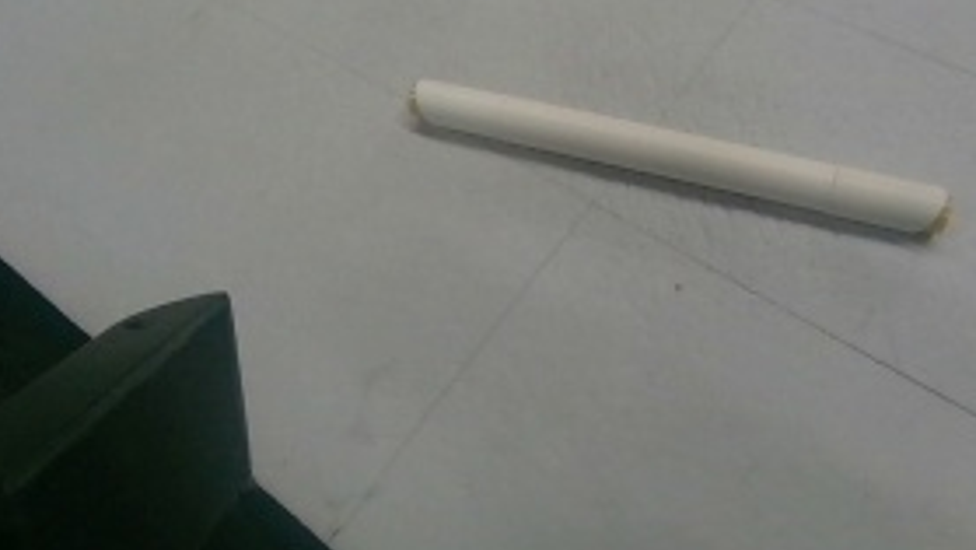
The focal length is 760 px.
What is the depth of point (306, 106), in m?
0.239
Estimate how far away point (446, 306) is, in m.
0.203
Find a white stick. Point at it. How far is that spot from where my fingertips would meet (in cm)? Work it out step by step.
Where the fingertips would meet: at (608, 316), depth ≈ 11.2 cm
White stick: at (862, 194), depth ≈ 19.1 cm
Ahead = object depth − fingertip depth = 19.1 − 11.2 = 7.9 cm
Right of the fingertips ≈ 7.0 cm
Down from the fingertips ≈ -2.6 cm
Total distance = √(ahead² + right² + down²) = √(7.9² + 7.0² + (-2.6)²) = 10.9 cm
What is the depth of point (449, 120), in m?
0.221
